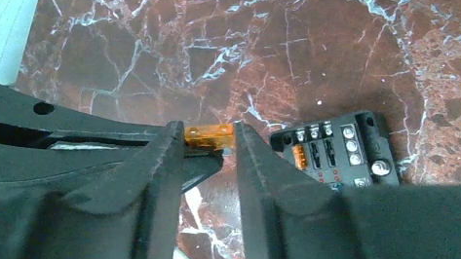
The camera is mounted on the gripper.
Tell me the sideways offset of the small orange fuse @ 212,136 relative to the end effector. Report lengths in inches.
0.2 to the right
What's the distance to the small orange fuse @ 212,136 from the camera position, in inches?
5.8
